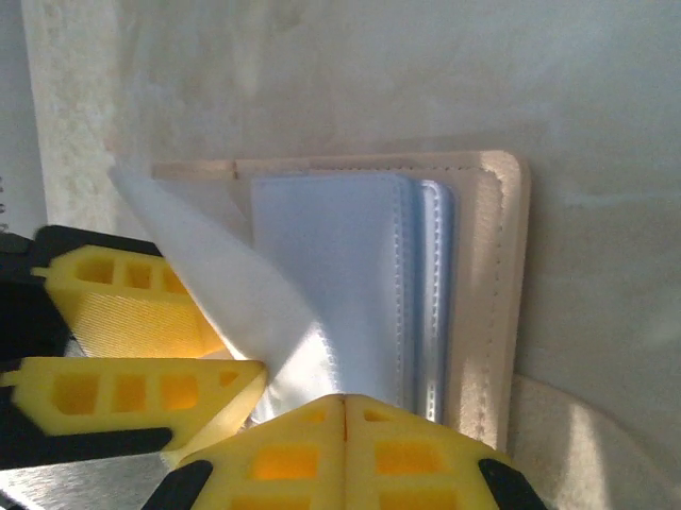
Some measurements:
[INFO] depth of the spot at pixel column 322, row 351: 4.4 inches.
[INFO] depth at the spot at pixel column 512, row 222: 3.0 inches.
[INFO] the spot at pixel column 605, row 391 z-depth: 2.7 inches.
